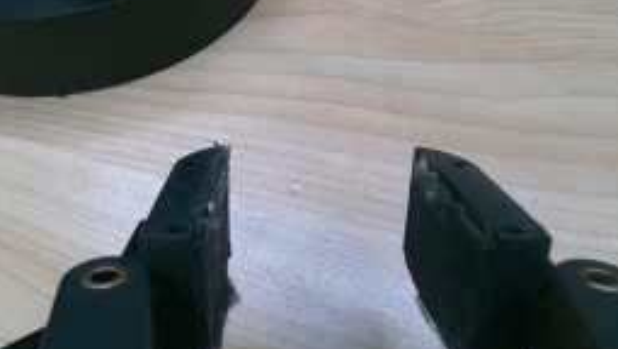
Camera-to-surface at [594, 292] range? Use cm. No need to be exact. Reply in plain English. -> By my estimate, the surface at [594, 292] is 7 cm from the camera.
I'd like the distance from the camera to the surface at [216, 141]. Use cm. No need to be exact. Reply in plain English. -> The surface at [216, 141] is at a depth of 16 cm.
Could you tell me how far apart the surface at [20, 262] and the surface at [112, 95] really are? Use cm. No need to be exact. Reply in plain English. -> The segment joining the surface at [20, 262] and the surface at [112, 95] has a length of 6 cm.
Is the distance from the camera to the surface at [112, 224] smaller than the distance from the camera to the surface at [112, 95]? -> yes
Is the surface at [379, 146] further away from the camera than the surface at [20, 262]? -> yes
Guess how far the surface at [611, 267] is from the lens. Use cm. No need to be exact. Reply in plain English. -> Along the camera's viewing axis, the surface at [611, 267] is 7 cm out.
